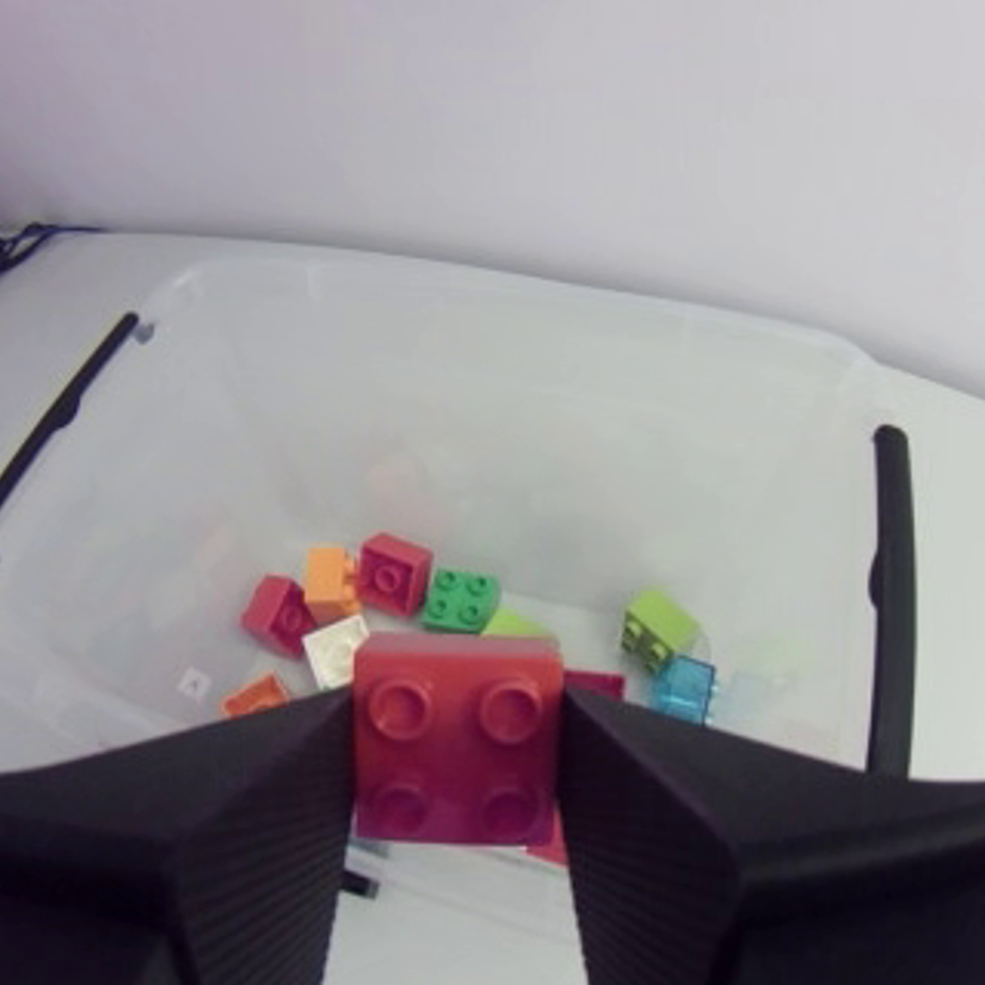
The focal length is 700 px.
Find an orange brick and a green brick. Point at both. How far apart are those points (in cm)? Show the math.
Orange brick: at (330, 567), depth: about 34.8 cm
Green brick: at (463, 601), depth: about 34.3 cm
Offset in the image plane: about 6.9 cm
Depth offset = 34.8 - 34.3 = 0.5 cm
Distance = sqrt(offset in the image plane^2 + depth offset^2) = sqrt(6.9^2 + 0.5^2) = 6.9 cm
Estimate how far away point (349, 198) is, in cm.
54.1
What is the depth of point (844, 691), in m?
0.150
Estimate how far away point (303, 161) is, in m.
0.522
